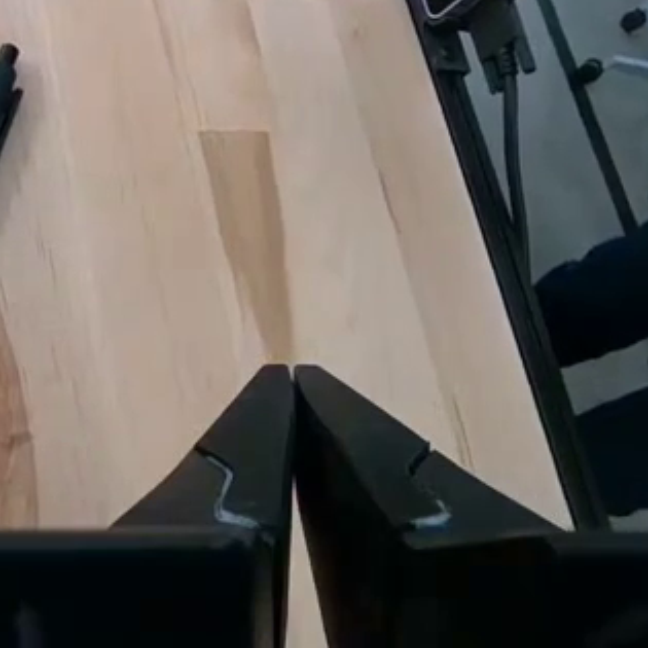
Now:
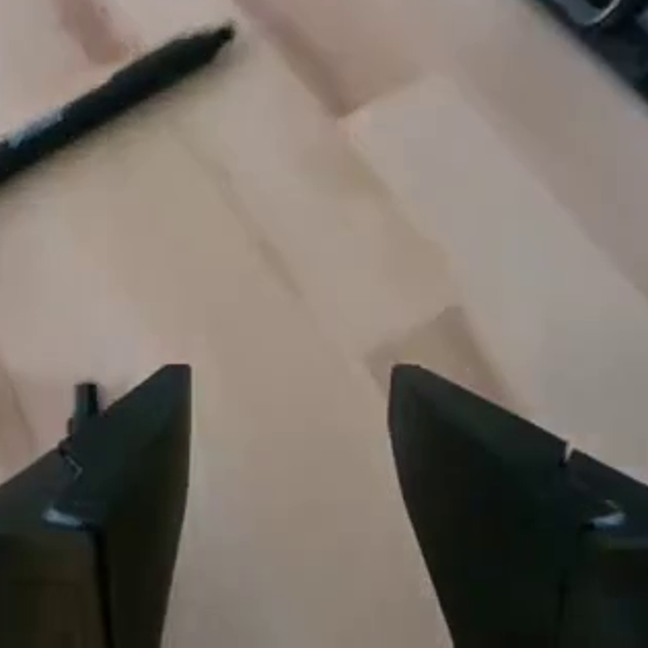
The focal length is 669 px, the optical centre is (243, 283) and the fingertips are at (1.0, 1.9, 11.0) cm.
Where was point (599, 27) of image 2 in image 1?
[428, 26]
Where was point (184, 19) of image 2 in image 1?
out of view
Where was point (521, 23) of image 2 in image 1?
out of view
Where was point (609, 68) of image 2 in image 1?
[424, 54]
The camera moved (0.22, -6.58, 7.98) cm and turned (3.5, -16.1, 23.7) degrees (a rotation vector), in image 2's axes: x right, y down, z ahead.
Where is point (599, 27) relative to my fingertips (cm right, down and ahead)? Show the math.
In image 1: (428, 26)
Lens distortion: small
Without the rotation = (428, 26) rotated by (-3.5, 16.1, -23.7) degrees = (512, -48)
Shift in x = 512 − 599 = -87 px
Pixels from centre = 512 − 243 = 269 px
Depth = (focal length × move right − pixels from centre × move ahead) / shift = (669 × 0.22 − 269 × 7.98) / (-87) = (147.18 − 2146.62) / (-87) = -1999.44 / (-87) = 23.0 cm
Right of the camera ≈ 12.4 cm
Down from the camera ≈ -8.9 cm
From the fingertips = (right, down, depth) − fingertips = (12.4, -8.9, 23.0) − (1.0, 1.9, 11.0) = (11.4, -10.8, 12.0) cm
Between the fingers? no
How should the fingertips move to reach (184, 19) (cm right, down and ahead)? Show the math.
In image 1: out of view, so can't triangulate
Depth by eye ≈ 22.9 cm
Right of the camera = (x − centre x) × depth / focal length = (184 − 243) × 22.9 / 669 = -2.0 cm
Down from the camera = (y − centre y) × depth / focal length = (19 − 283) × 22.9 / 669 = -9.0 cm
From the fingertips = (right, down, depth) − fingertips = (-2.0, -9.0, 22.9) − (1.0, 1.9, 11.0) = (-3.0, -10.9, 11.9) cm
Between the fingers? no
